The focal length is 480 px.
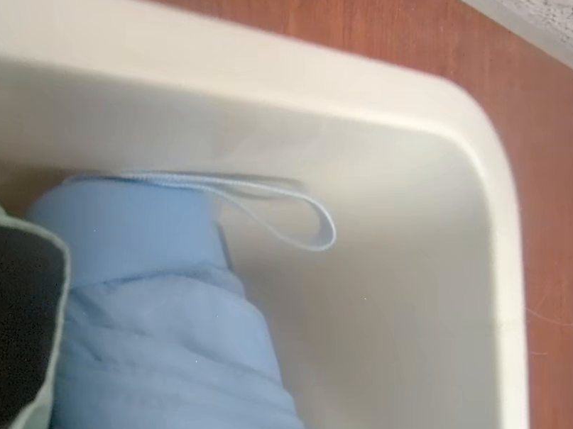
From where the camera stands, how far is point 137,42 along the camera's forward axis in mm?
78

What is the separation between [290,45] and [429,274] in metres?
0.068

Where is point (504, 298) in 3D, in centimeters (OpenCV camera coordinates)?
(5.2, 2.1, 13.2)

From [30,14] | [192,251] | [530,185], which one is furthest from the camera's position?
[530,185]

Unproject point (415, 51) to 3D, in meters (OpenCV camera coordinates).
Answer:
(0.082, -0.101, 0.379)

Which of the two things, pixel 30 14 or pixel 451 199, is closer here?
pixel 30 14

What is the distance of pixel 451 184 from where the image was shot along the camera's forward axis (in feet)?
0.423

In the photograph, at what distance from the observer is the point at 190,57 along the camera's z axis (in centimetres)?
8.3

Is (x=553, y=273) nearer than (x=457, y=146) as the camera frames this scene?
No

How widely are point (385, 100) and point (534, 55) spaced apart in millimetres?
422

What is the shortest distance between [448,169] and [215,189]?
0.055 m

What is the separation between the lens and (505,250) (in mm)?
135

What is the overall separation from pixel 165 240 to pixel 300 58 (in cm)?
4.5

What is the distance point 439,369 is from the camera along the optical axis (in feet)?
0.435

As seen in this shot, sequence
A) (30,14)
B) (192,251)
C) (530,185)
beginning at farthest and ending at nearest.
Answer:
(530,185) → (192,251) → (30,14)

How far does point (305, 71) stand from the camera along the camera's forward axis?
0.329ft

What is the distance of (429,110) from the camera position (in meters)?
0.123

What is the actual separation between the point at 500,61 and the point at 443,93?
1.151ft

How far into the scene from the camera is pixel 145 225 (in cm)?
10.8

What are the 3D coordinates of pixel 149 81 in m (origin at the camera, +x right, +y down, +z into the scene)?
(-0.023, -0.020, 0.079)

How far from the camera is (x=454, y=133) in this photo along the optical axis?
4.93 inches

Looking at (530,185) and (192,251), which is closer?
(192,251)
